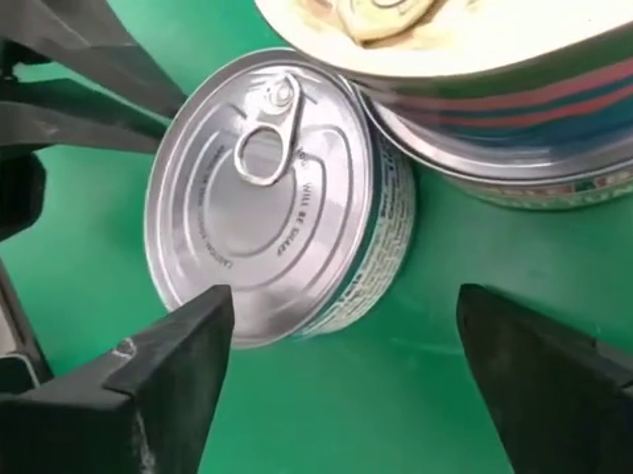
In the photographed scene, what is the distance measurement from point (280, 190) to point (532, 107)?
0.07 m

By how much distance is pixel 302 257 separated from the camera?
10.9cm

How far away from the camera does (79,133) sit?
0.501ft

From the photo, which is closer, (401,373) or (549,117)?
(549,117)

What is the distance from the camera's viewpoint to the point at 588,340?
0.249 feet

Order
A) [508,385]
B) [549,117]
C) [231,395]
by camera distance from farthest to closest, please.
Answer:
[231,395], [508,385], [549,117]

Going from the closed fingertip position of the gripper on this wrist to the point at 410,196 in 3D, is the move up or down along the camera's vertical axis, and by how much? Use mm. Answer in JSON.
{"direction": "up", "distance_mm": 29}

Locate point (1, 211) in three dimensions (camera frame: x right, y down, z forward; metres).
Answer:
(-0.145, -0.012, 0.195)

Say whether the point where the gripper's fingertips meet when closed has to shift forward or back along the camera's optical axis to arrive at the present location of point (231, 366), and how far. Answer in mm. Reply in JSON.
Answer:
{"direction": "forward", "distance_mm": 50}

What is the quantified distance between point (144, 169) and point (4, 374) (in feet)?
0.42

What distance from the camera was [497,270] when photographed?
112 mm

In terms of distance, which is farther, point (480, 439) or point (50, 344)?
point (50, 344)

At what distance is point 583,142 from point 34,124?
0.550ft

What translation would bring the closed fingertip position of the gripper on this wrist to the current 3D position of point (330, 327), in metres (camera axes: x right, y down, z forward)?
(-0.006, 0.008, 0.014)

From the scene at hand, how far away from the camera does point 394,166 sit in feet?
0.36

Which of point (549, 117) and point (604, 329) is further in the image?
point (604, 329)

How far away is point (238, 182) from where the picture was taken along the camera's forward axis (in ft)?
0.42

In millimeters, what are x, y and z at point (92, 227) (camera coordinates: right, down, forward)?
(-121, -5, 230)

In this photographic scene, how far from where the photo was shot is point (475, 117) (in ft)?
0.21

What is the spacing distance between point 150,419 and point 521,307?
0.246 feet

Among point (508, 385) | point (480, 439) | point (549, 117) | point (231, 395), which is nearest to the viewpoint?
point (549, 117)

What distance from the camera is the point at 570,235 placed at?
4.08 inches

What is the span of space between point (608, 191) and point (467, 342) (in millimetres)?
45

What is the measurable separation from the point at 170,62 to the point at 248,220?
13.1cm

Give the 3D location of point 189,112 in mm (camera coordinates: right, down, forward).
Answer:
(-42, -41, 140)

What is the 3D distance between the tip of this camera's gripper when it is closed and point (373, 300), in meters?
0.01

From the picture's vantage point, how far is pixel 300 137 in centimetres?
11.6
